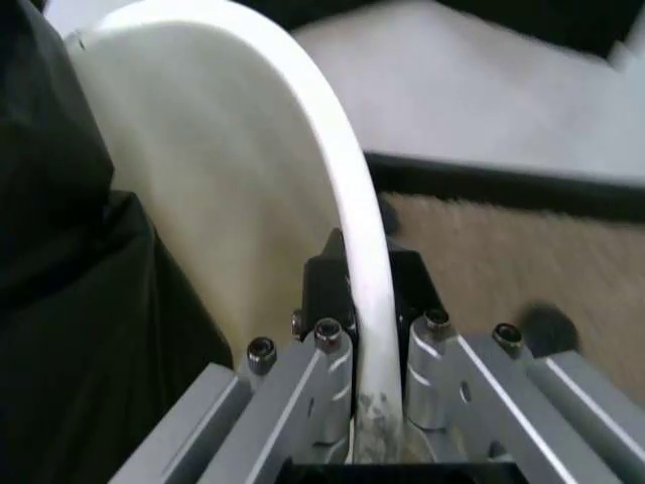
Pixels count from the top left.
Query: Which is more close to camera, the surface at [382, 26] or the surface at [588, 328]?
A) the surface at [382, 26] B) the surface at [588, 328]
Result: A)
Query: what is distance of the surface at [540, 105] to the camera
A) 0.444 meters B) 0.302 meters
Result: B)
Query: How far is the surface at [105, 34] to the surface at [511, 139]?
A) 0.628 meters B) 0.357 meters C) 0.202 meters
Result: B)
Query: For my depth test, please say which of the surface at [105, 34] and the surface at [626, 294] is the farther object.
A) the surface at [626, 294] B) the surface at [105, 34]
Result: A)
